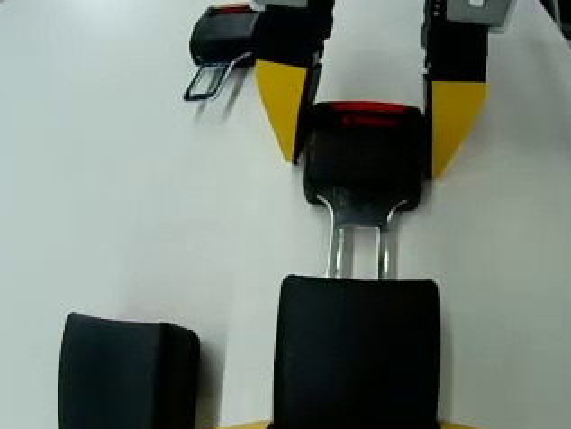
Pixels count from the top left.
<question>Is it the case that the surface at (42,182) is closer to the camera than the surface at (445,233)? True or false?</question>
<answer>False.</answer>
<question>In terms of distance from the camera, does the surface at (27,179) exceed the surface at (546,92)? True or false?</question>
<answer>True.</answer>
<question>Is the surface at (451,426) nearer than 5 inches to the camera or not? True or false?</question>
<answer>True.</answer>
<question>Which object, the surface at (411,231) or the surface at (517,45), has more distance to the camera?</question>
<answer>The surface at (517,45).</answer>
